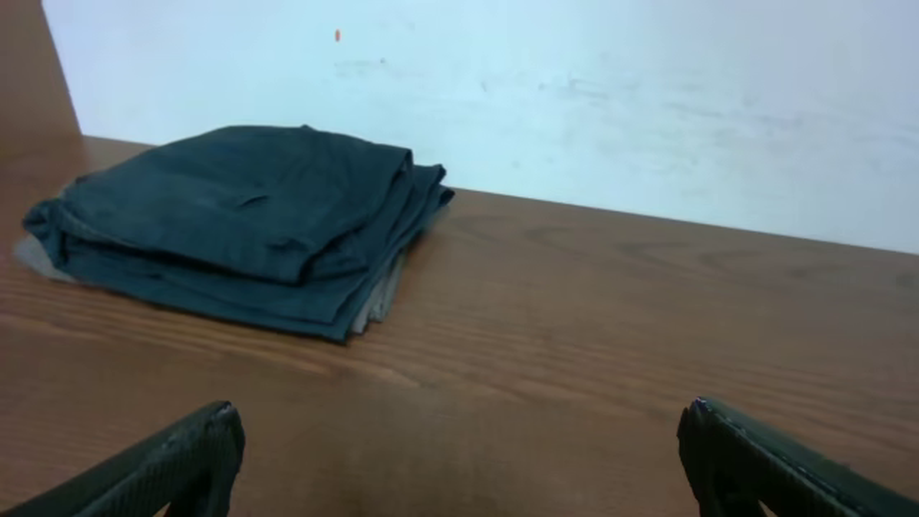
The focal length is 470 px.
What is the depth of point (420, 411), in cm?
30.1
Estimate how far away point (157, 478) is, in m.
0.069
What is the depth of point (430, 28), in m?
0.508
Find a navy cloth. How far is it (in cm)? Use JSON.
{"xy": [247, 227], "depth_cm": 35.3}
